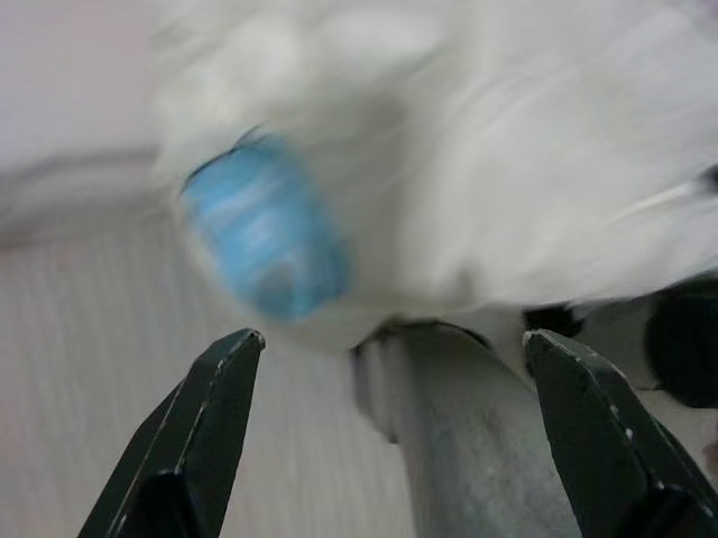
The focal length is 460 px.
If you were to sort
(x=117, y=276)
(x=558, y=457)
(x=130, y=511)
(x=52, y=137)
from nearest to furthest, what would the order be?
(x=130, y=511) → (x=558, y=457) → (x=52, y=137) → (x=117, y=276)

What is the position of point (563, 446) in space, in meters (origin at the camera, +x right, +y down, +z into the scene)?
(0.041, 0.037, 0.092)

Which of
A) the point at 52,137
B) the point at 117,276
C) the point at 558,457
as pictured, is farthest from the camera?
the point at 117,276

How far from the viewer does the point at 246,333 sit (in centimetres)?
10.2

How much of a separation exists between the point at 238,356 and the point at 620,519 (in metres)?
0.071

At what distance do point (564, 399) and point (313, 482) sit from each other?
715mm

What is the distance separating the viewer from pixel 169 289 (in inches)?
28.03

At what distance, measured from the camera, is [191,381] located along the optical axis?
8.1 cm

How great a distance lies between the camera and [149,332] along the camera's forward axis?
0.718m

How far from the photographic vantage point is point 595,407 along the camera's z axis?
0.262ft

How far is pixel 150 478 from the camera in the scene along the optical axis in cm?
6.9

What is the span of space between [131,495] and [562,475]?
0.080 m

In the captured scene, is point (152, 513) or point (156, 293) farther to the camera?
point (156, 293)

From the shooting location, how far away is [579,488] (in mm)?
85

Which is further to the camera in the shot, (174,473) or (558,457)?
(558,457)

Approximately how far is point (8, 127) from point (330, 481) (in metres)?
0.649

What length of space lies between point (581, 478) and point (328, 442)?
2.223 feet

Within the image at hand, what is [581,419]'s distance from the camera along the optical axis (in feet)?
0.278

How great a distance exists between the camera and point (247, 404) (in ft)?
0.298

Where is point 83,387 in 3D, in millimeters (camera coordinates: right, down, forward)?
(-441, 192, 712)

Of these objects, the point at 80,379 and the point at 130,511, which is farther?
the point at 80,379

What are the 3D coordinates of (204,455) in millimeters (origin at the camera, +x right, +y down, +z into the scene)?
(-24, 28, 68)

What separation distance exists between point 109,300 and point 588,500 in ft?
2.509
